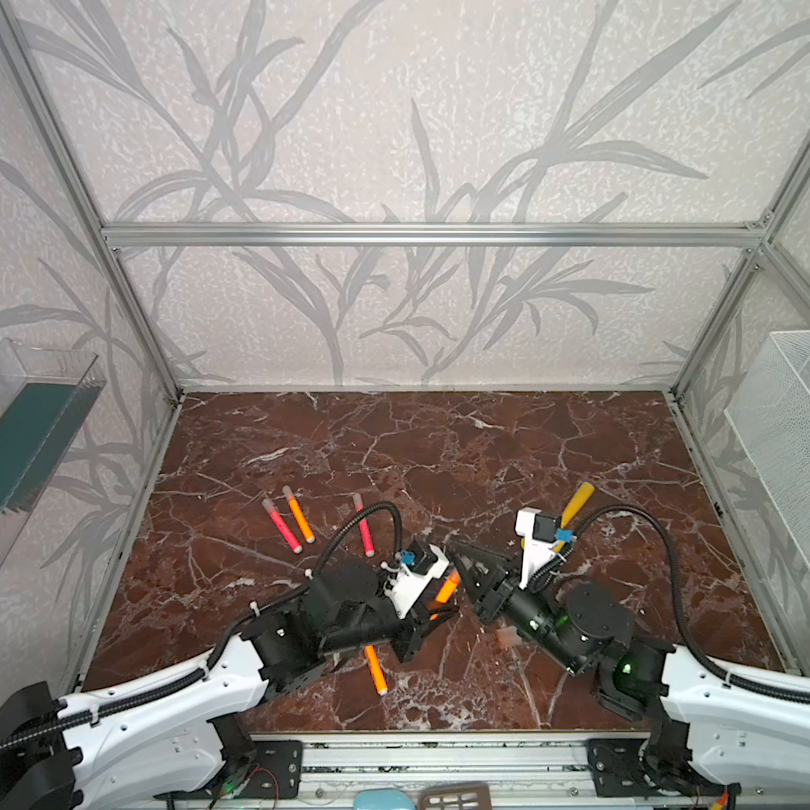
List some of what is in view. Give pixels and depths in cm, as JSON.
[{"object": "orange pen beside red", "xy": [288, 492], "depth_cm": 105.0}]
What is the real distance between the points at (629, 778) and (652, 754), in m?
0.12
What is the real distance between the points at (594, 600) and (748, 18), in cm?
83.0
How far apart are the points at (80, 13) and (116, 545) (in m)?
0.86
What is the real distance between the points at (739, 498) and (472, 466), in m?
0.55
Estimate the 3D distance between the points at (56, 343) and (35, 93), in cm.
36.3
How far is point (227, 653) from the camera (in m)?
0.55
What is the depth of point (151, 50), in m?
0.77
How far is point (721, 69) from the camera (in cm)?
79.6
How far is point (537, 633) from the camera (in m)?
0.62
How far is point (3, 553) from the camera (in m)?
0.61
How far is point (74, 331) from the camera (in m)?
0.93
